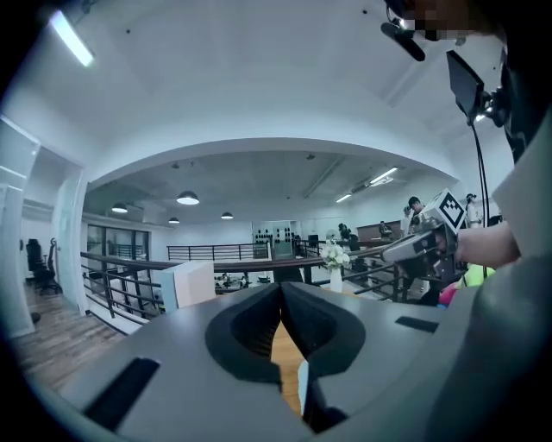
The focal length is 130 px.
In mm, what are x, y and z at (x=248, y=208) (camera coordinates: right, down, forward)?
(-1271, -539, 5946)

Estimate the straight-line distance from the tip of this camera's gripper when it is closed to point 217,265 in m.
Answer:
1.059

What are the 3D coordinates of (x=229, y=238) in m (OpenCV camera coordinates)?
(-2.223, 0.895, 6.015)

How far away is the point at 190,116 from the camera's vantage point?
111.1 centimetres

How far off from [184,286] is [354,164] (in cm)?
488.7

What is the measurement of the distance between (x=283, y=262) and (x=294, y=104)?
5.568ft

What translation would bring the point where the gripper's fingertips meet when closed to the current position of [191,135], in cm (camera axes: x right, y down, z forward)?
(-88.8, -92.4, 95.8)

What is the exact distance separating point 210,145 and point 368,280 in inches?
121.70

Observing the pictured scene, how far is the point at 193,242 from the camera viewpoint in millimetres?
5755

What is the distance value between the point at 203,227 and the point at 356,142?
21.633 ft

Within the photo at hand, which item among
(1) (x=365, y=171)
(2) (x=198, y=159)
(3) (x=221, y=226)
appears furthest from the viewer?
(3) (x=221, y=226)

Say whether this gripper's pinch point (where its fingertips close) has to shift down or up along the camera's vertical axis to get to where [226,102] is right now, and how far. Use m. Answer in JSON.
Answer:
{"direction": "up", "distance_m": 1.434}

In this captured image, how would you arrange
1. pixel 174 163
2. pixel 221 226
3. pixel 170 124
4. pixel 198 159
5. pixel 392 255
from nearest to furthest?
pixel 392 255
pixel 170 124
pixel 174 163
pixel 198 159
pixel 221 226

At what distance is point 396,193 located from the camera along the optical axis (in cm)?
399.7

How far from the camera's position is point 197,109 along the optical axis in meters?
1.131

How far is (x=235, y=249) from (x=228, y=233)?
0.812 meters

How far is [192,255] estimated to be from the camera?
18.879 ft

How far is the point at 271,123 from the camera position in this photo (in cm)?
113.9

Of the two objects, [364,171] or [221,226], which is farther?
[221,226]

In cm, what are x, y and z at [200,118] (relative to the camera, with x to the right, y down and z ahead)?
(-84.0, -112.7, 110.9)

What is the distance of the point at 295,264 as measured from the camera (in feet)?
3.394

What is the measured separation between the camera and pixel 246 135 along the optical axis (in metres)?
1.096

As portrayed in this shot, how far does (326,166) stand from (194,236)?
649.2 cm

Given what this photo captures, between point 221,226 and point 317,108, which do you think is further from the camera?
point 221,226

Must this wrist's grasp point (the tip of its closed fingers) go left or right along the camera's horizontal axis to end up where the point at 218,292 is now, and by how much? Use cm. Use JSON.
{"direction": "left", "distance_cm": 48.7}

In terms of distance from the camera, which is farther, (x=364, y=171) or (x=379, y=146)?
(x=364, y=171)

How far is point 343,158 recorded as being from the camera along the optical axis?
3.344m
